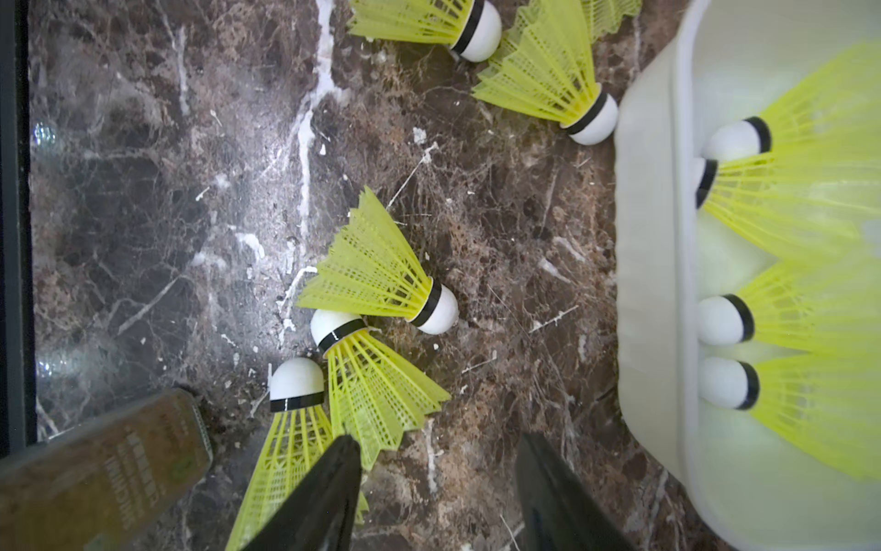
If the neon yellow shuttlecock located at (383, 395) were exchanged with the neighbour shuttlecock located at (778, 389), would the neon yellow shuttlecock located at (383, 395) have to travel leftward in the camera's view?
a. yes
b. no
b.
From the camera's view, does putting your hand on the right side of the neighbour shuttlecock located at (778, 389) and pushing move the neighbour shuttlecock located at (778, 389) toward the neon yellow shuttlecock located at (383, 395)?
a. no
b. yes
b.
